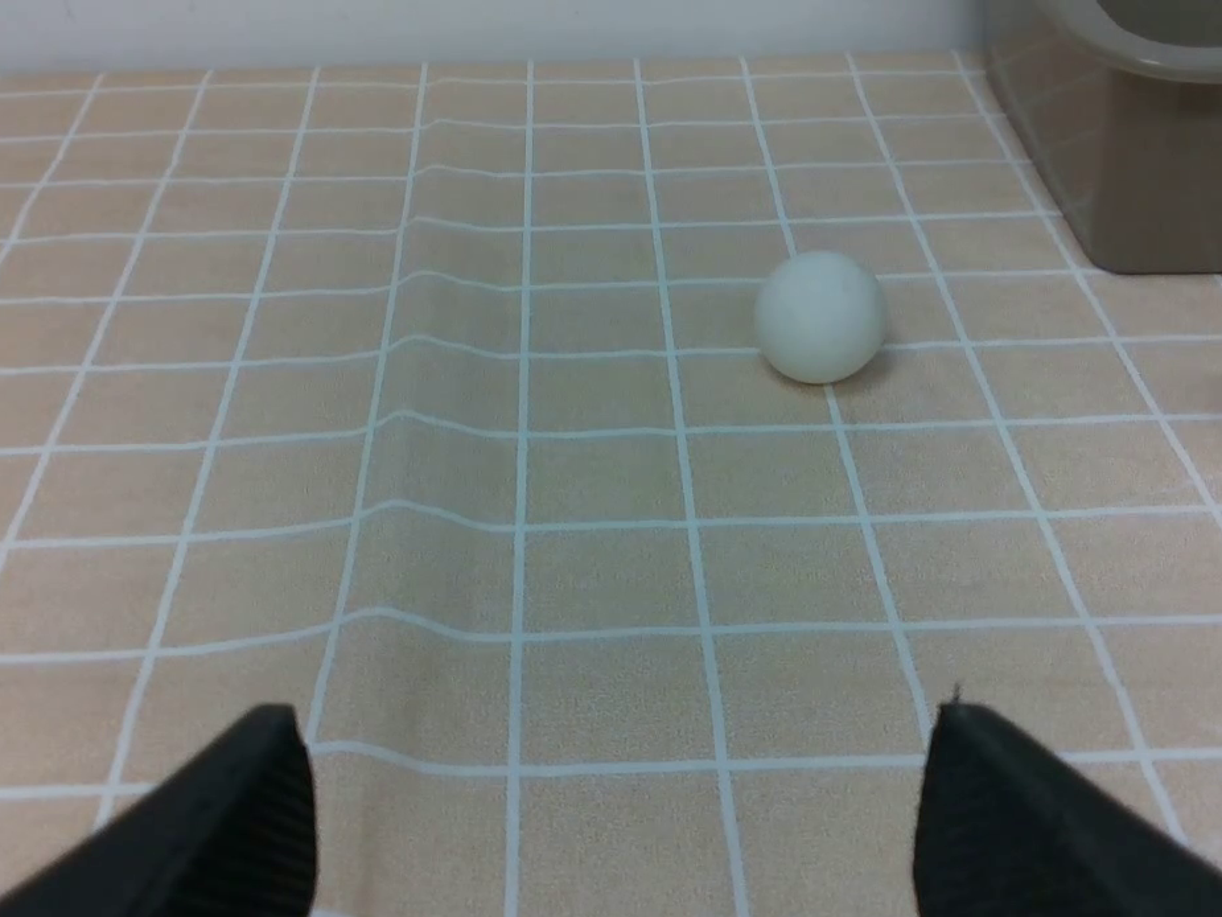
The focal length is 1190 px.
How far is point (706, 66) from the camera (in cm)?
53.9
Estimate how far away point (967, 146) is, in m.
0.48
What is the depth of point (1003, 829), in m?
0.10
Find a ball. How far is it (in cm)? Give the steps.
Pixel: (819, 312)
Edge pixels: (820, 251), (820, 383)
Size in pixels = 383 - 251 = 132 px
True size ≈ 3.9 cm
Depth = focal length × true size / size in pixels = 1190 × 3.9 / 132 = 35.2 cm
